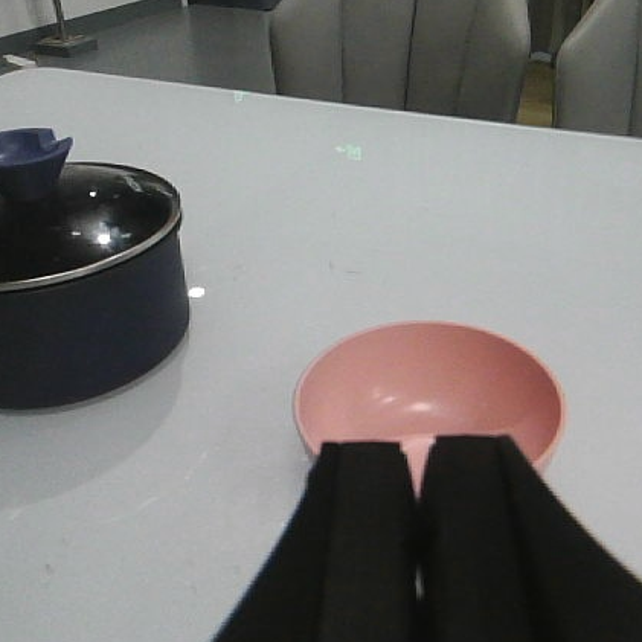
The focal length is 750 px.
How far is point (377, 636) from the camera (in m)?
0.075
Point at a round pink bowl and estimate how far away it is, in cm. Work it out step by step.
Position in the image: (415, 383)
Opposite edges: (298, 423), (555, 382)
Apparent size = √((555 − 298)² + (423 − 382)²) = 260 px
Actual size ≈ 13.6 cm
Distance = focal length × actual size ÷ apparent size = 750 × 13.6 ÷ 260 = 39.2 cm
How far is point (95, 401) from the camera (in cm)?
45.6
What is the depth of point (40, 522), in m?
0.378
